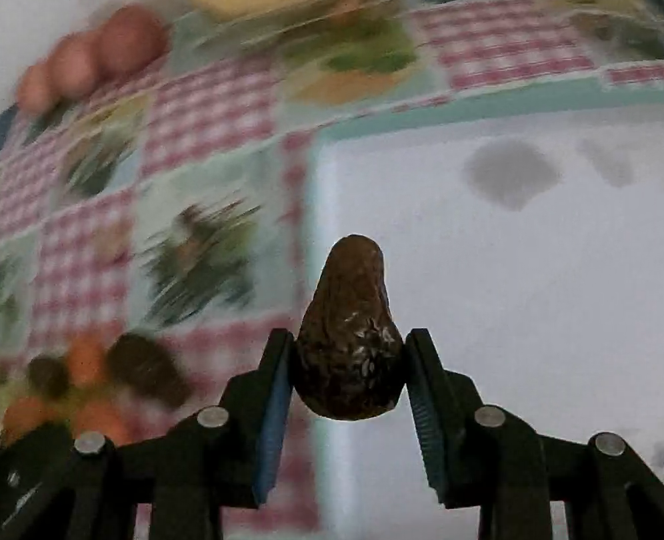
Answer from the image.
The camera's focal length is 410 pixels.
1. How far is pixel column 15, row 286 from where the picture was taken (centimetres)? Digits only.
30.5
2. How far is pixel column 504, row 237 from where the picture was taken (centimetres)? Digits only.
21.4
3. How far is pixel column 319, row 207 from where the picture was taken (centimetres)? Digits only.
22.8
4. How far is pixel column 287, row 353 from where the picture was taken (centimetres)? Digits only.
11.3
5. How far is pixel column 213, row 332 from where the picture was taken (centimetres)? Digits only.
24.1
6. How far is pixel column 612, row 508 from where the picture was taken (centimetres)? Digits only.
5.0
